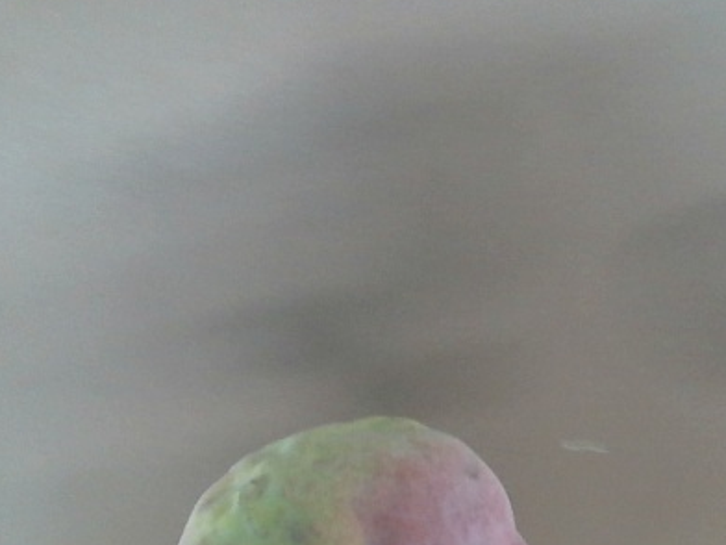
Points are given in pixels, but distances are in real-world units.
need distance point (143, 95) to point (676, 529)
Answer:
29.9 centimeters.
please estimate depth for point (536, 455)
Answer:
31.3 centimeters.
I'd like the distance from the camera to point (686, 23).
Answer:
23.8 centimeters.
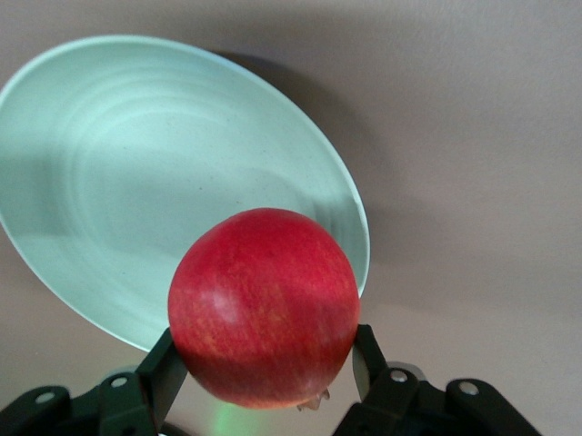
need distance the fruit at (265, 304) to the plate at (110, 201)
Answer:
15.6 centimeters.
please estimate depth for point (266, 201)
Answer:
19.9 centimeters.
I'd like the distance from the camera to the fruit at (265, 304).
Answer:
11.0 centimeters.
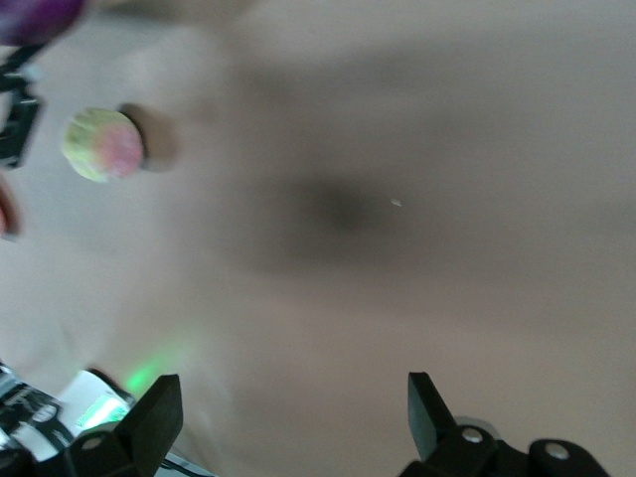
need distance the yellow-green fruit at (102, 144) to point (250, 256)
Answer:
19.2 centimeters.
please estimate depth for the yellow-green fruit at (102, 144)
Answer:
38.7 centimeters.
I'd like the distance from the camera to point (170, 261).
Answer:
52.5 centimeters.
